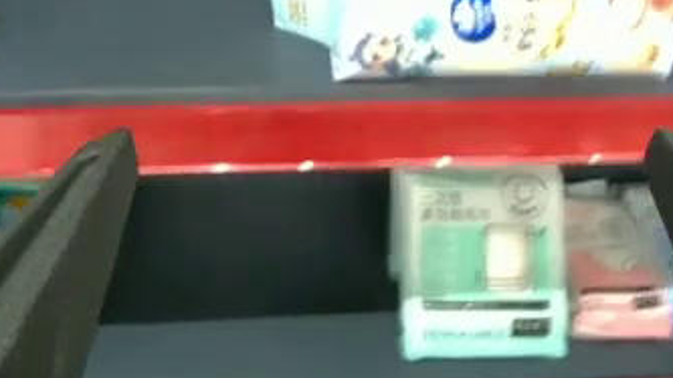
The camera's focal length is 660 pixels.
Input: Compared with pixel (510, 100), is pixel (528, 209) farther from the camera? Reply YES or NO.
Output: YES
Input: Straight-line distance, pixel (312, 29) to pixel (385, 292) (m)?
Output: Straight line: 0.404 metres.
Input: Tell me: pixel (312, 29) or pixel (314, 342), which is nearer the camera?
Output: Going with pixel (312, 29).
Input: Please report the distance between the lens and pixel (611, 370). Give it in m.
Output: 0.698 metres.
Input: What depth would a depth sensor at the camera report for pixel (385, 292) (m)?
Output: Around 0.736 metres.
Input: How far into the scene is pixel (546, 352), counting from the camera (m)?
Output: Its depth is about 0.691 metres.
